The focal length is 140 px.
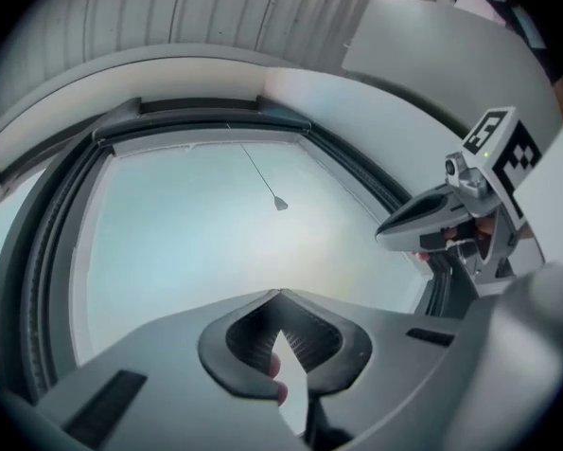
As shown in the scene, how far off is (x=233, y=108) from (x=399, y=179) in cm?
121.9

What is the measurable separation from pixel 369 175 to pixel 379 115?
233mm

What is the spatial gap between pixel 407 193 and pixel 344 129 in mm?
360

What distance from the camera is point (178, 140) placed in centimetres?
36.4

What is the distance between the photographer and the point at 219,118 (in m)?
0.40

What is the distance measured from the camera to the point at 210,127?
0.39 meters

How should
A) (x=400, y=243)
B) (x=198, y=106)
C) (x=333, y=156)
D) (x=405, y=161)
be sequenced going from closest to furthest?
(x=400, y=243) < (x=405, y=161) < (x=333, y=156) < (x=198, y=106)

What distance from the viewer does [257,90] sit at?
896 mm

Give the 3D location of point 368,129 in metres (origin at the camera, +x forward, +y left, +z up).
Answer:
(0.424, -0.325, 0.356)

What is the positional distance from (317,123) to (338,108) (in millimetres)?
131

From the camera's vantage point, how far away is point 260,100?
0.92 metres

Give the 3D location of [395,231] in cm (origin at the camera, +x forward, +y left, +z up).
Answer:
(11.3, -10.5, -0.6)

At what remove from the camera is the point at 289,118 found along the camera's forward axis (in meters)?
0.54

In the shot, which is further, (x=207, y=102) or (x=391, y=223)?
(x=207, y=102)

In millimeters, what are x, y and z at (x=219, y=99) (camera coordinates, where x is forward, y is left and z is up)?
(828, 469, 963)

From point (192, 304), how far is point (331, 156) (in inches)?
23.58

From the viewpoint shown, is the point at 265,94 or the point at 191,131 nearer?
the point at 191,131

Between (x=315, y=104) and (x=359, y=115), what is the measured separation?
266mm

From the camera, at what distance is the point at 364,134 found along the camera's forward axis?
444 mm

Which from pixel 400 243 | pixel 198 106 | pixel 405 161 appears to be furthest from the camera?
pixel 198 106

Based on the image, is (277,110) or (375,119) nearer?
(375,119)

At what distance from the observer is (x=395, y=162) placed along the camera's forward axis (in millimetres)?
385

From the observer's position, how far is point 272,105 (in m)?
0.82
